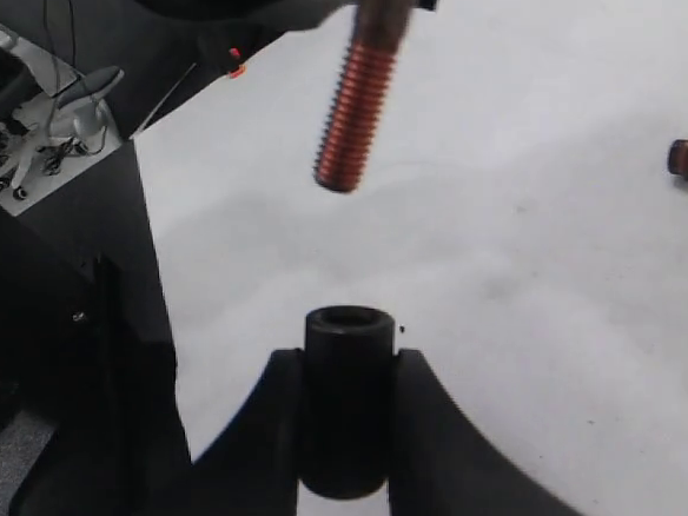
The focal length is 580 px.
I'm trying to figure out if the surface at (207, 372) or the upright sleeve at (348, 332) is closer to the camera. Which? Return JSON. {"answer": "upright sleeve at (348, 332)"}
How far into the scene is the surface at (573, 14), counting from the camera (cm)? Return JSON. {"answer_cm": 37.8}
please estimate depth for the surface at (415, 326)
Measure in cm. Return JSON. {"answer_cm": 26.9}
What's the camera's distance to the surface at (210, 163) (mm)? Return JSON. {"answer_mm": 485}
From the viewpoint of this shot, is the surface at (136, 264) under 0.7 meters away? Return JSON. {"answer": true}
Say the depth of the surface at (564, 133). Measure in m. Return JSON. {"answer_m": 0.307}
